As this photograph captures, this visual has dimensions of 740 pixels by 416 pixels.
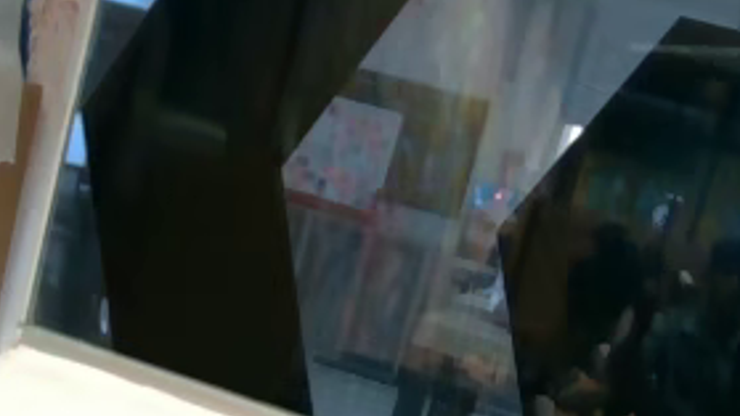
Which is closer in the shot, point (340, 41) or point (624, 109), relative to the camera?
point (624, 109)

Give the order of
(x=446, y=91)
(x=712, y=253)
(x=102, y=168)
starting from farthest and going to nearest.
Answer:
(x=102, y=168) > (x=446, y=91) > (x=712, y=253)

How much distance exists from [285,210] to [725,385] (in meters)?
0.409

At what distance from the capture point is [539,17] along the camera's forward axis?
732mm

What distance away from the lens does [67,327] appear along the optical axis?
0.837 meters

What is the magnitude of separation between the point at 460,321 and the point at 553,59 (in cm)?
23.5

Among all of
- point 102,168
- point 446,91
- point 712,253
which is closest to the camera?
point 712,253

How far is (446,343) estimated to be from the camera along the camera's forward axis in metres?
0.744

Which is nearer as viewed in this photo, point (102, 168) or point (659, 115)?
point (659, 115)

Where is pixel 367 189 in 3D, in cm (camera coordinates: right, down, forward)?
(0.0, -1.5, 76.6)

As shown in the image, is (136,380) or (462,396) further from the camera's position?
(136,380)

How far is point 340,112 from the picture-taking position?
77.4 cm

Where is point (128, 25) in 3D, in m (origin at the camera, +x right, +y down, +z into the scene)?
(-0.216, -0.163, 0.828)

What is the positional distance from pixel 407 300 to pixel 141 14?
355mm

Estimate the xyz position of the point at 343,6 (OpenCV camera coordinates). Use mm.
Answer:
(-20, -172, 776)

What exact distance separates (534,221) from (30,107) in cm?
44.6

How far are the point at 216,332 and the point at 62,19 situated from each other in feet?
0.999

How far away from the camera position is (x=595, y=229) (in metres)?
0.715

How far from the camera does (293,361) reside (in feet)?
2.557

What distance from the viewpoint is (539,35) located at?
73.2 cm

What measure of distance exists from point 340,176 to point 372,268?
0.086m

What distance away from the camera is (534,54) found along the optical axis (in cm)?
73.2

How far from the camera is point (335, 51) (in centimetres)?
77.7
